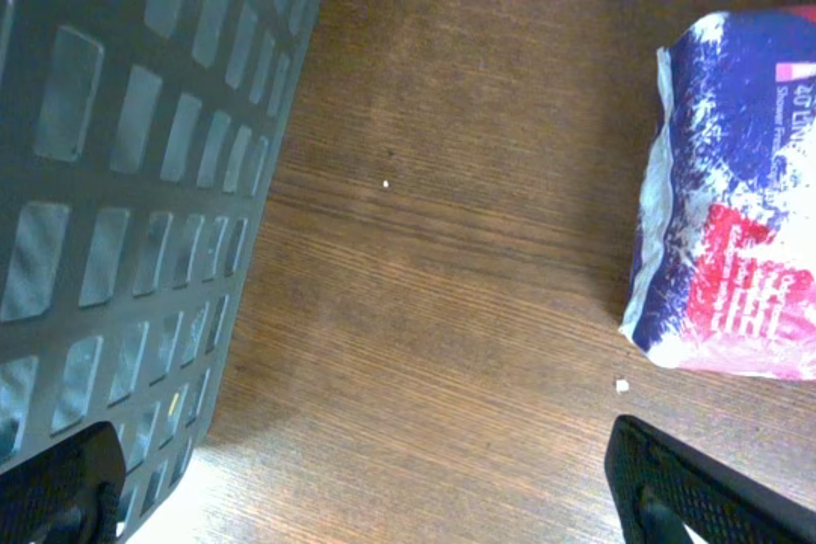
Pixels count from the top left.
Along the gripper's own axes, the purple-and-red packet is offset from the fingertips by 14 cm to the right, 2 cm up and 9 cm forward.
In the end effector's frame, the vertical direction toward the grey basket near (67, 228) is up.
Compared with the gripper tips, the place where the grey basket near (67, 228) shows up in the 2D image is higher.
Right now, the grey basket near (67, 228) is 9 cm from the gripper tips.
